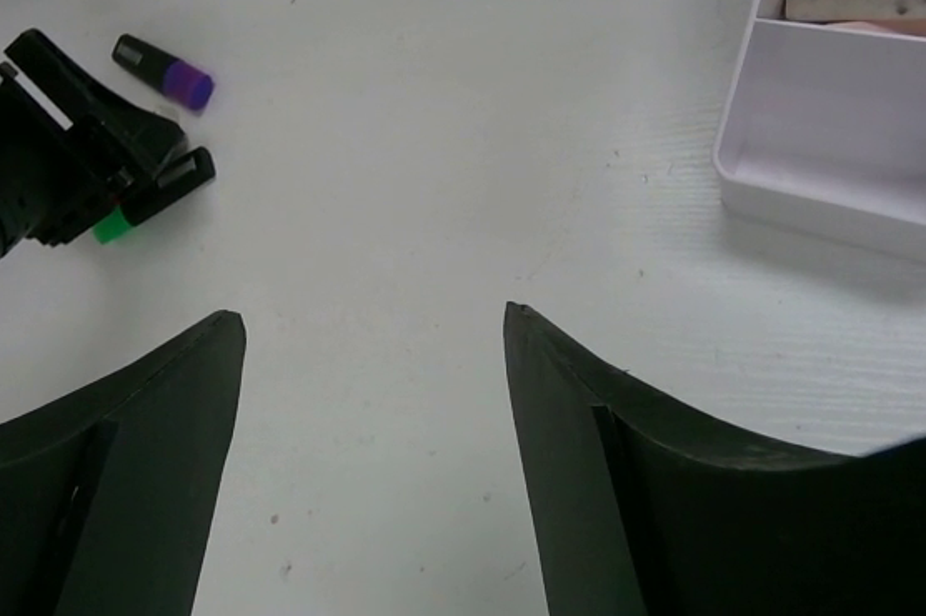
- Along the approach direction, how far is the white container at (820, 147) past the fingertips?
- 0.122 m.
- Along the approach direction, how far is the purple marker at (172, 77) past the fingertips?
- 0.288 m.
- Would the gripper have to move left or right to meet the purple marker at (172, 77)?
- Left.
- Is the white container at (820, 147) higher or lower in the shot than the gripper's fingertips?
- Higher.
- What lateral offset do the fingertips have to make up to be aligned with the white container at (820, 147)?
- Right by 0.183 m.
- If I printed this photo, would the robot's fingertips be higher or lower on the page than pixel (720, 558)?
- Higher.
